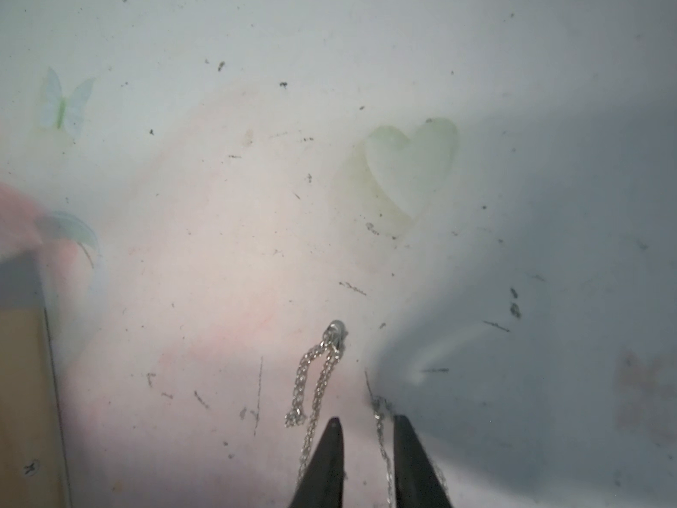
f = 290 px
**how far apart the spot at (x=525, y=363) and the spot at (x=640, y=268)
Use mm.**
42 mm

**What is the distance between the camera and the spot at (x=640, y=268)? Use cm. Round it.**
8 cm

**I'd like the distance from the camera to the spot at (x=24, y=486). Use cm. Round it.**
15 cm

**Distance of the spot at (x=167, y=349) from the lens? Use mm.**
142 mm

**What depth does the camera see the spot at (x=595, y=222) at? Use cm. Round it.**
8 cm

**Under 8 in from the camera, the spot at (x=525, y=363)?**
yep

